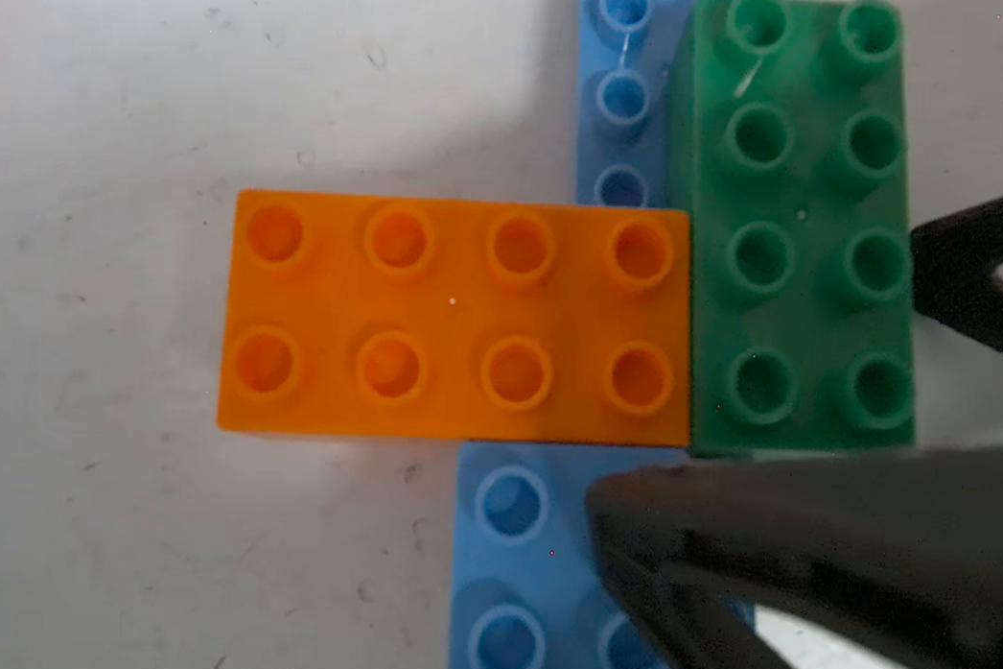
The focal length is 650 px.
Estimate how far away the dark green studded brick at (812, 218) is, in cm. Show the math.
Real size ≈ 3.1 cm
Edge pixels: (692, 224), (908, 215)
Size in the image = √((908 - 692)² + (224 - 215)²) = 216 px
Depth = focal length × real size / size in the image = 650 × 3.1 / 216 = 9.3 cm
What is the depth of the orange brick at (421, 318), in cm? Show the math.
Real size ≈ 6.2 cm
Edge pixels: (227, 309), (688, 331)
Size in the image = √((688 - 227)² + (331 - 309)²) = 462 px
Depth = focal length × real size / size in the image = 650 × 6.2 / 462 = 8.7 cm
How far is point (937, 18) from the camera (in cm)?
14.0
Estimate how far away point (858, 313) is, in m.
0.09
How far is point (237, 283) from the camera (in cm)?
8.6
